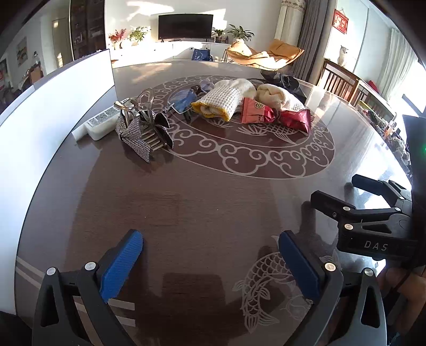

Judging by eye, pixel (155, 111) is 21.8 centimetres from the camera.
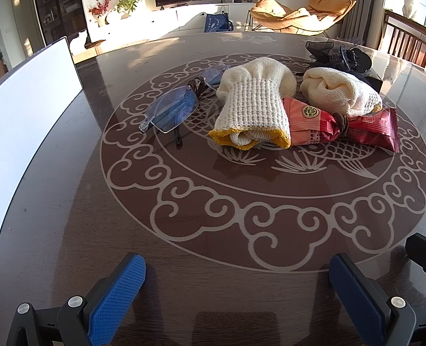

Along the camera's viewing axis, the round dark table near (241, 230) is 12.6 centimetres out.
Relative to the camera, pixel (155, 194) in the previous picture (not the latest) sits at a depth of 13.8 centimetres.
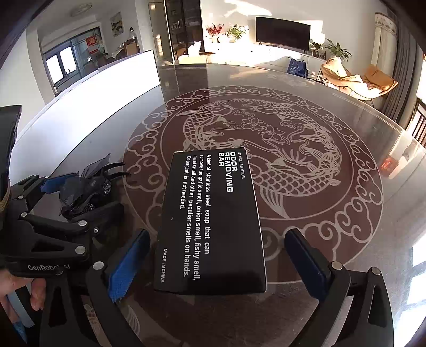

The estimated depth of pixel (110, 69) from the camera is 21.6 centimetres.
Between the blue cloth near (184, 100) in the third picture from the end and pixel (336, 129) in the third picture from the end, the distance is 32.2 centimetres.
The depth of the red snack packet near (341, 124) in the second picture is 15.1 centimetres.
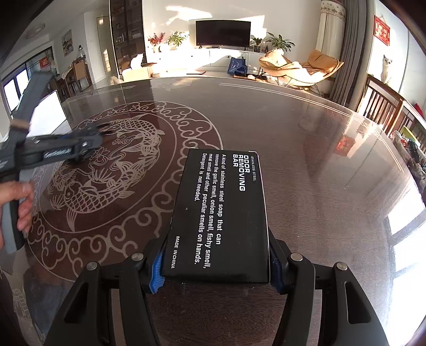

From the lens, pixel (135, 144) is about 20.2 centimetres away.
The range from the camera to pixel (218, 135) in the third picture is 19.5 centimetres.
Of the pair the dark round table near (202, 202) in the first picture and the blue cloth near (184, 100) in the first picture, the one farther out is the blue cloth.
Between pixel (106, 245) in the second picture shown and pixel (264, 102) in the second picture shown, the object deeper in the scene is pixel (264, 102) in the second picture shown.
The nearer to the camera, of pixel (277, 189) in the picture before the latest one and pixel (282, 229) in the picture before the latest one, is pixel (282, 229) in the picture before the latest one.
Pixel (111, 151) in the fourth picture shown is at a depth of 19.4 centimetres.
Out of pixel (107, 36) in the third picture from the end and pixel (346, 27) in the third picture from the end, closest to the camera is pixel (346, 27) in the third picture from the end.
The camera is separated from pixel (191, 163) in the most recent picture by 12.7 centimetres.
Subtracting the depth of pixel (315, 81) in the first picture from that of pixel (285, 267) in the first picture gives -163.8 centimetres.
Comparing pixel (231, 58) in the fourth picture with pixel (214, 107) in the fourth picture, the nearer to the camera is pixel (214, 107) in the fourth picture.
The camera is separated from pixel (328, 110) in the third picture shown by 23.8 centimetres.
